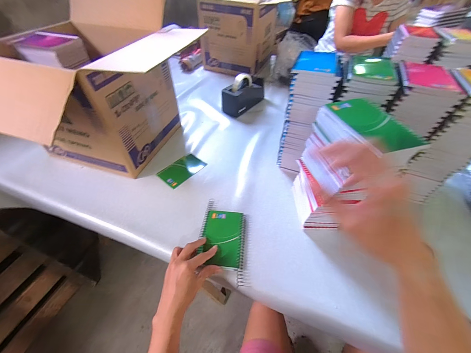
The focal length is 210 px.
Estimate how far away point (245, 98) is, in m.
0.775
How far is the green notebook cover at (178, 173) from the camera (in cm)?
61.2
